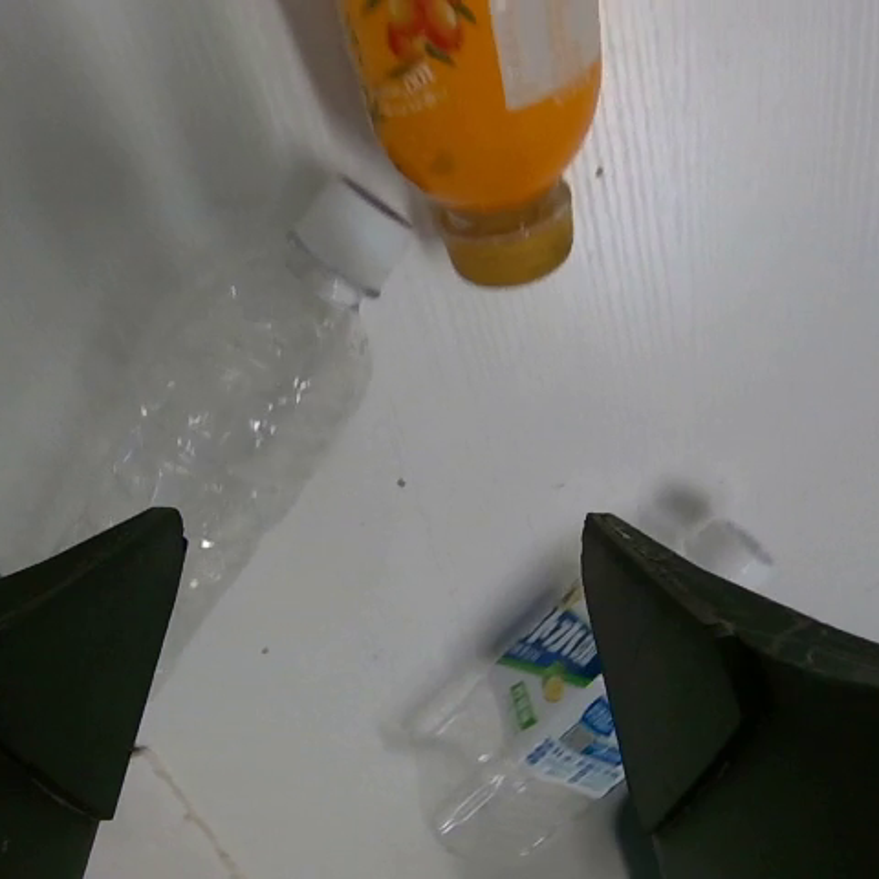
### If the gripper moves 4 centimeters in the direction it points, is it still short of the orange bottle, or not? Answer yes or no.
Yes

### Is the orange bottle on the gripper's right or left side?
right

